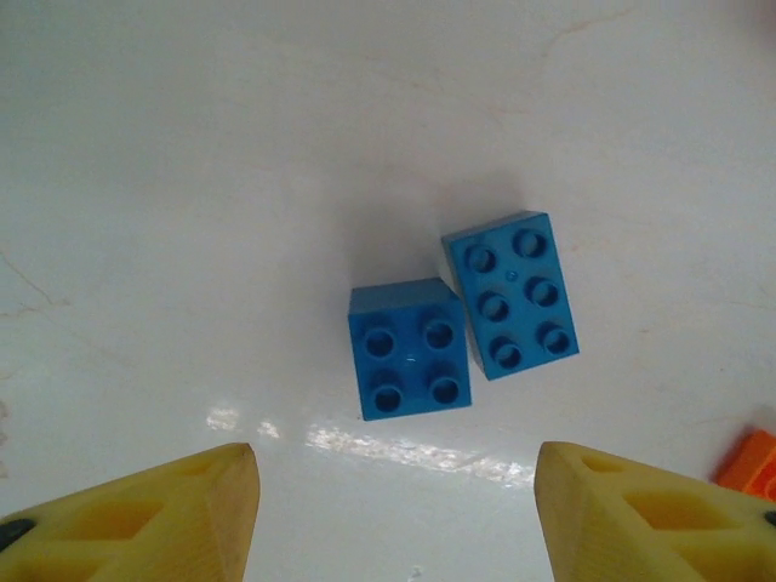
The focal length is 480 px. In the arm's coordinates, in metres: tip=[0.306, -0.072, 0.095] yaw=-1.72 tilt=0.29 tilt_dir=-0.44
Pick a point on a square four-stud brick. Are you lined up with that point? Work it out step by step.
Square four-stud brick: pixel (409, 348)
Spot straight below the gripper: (384, 394)
Offset right in the picture ≈ 0.007 m
Offset up in the picture ≈ 0.012 m
Picture right, in the arm's axes = (cos(yaw), sin(yaw)) = (cos(-1.72), sin(-1.72)) = (-0.149, -0.989)
Picture up, in the arm's axes = (-sin(yaw), cos(yaw)) = (0.989, -0.149)
Move = offset right * picture right + offset up * picture up = 0.007 * (-0.149, -0.989) + 0.012 * (0.989, -0.149) = (0.011, -0.009) m
Goal = tip + move = (0.306, -0.072) + (0.011, -0.009) = (0.317, -0.081) m
Distance to move = sqrt(0.011^2 + (-0.009)^2) = 0.014 m
Lined up (within 0.02 m)? 0.014 < 0.02, so yes
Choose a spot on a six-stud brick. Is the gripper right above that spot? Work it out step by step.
Six-stud brick: pixel (511, 292)
Spot straight below the gripper: (384, 394)
Offset right in the picture ≈ 0.042 m
Offset up in the picture ≈ 0.024 m
Picture right, in the arm's axes = (cos(yaw), sin(yaw)) = (cos(-1.72), sin(-1.72)) = (-0.149, -0.989)
Picture up, in the arm's axes = (-sin(yaw), cos(yaw)) = (0.989, -0.149)
Move = offset right * picture right + offset up * picture up = 0.042 * (-0.149, -0.989) + 0.024 * (0.989, -0.149) = (0.017, -0.045) m
Goal = tip + move = (0.306, -0.072) + (0.017, -0.045) = (0.323, -0.117) m
Distance to move = sqrt(0.017^2 + (-0.045)^2) = 0.048 m
Lined up (within 0.02 m)? 0.048 >= 0.02, so no
